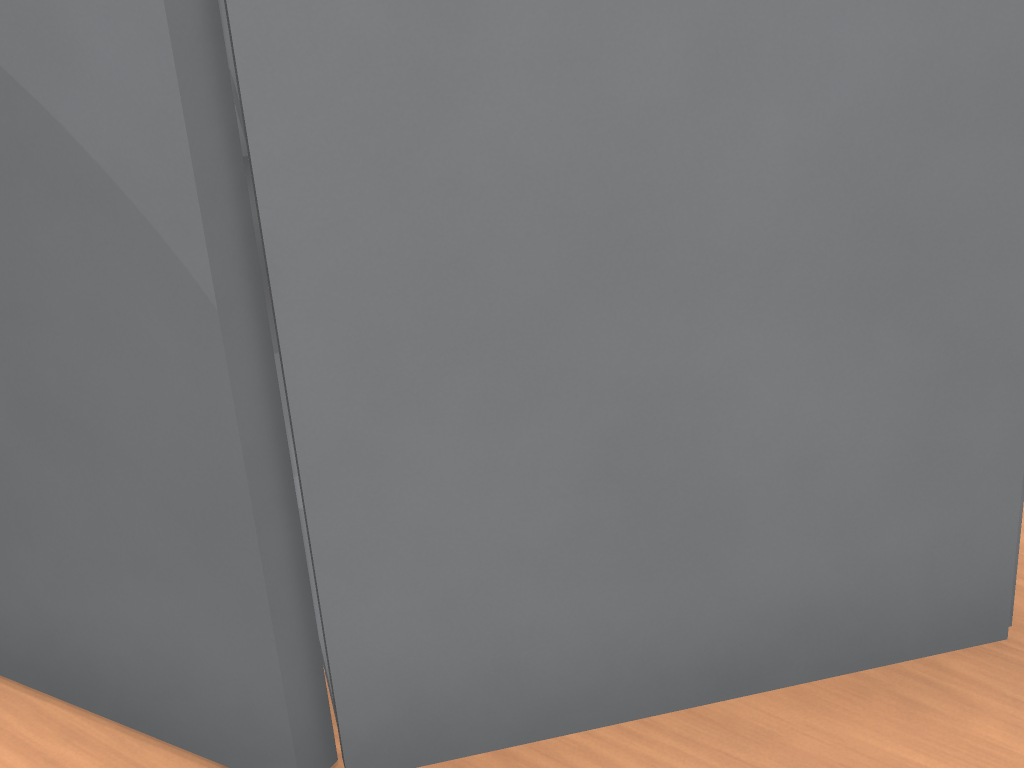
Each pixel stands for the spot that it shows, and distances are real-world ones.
distance from pixel [748, 134] to pixel [820, 162] is roughly 1.8 cm
The estimated distance from pixel [424, 199] to pixel [657, 58] is 5.3 cm.
Seen from the camera, pixel [748, 134] lies at a depth of 34.3 cm.
The distance from the camera to pixel [687, 610] is 39.8 cm.
